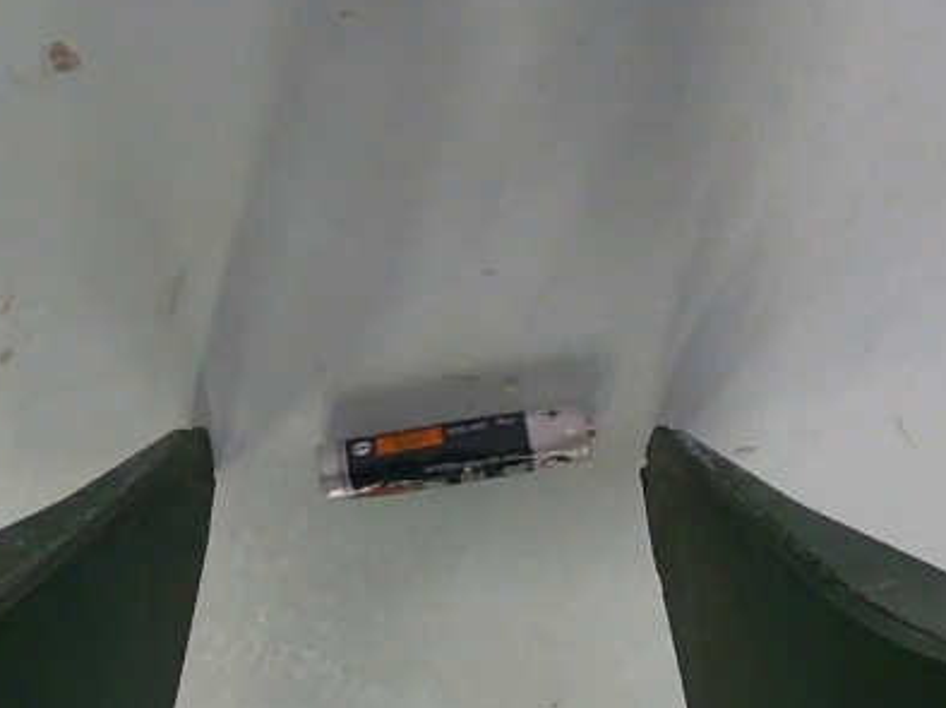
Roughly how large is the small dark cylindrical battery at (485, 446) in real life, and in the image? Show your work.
Physical size ≈ 4.3 cm
Opposite edges: (321, 475), (591, 429)
Apparent size = sqrt((591 - 321)^2 + (475 - 429)^2) = 274 px
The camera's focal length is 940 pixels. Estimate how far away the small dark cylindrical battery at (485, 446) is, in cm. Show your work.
Distance = focal length * physical size / apparent size = 940 * 4.3 / 274 = 14.8 cm
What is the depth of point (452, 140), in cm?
13.3
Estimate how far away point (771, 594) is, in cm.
9.3
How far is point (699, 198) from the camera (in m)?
0.136
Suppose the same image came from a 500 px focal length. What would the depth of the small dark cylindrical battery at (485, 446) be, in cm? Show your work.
Distance = focal length * physical size / apparent size = 500 * 4.3 / 274 = 7.8 cm
